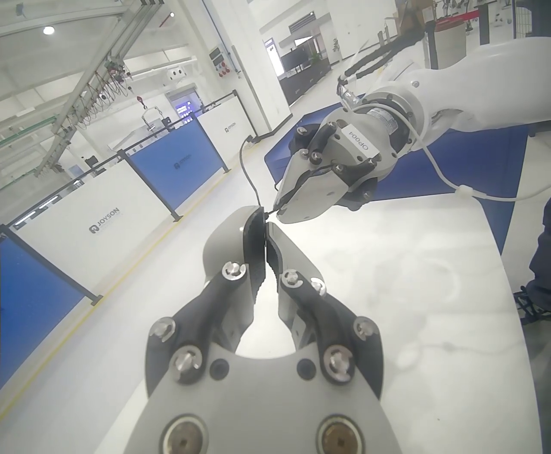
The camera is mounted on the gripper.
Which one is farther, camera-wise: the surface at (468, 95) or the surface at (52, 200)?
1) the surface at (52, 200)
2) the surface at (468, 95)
1
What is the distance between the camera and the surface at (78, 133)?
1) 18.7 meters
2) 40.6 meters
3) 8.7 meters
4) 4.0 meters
4
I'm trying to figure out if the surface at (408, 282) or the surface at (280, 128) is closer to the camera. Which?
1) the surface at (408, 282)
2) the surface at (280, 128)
1
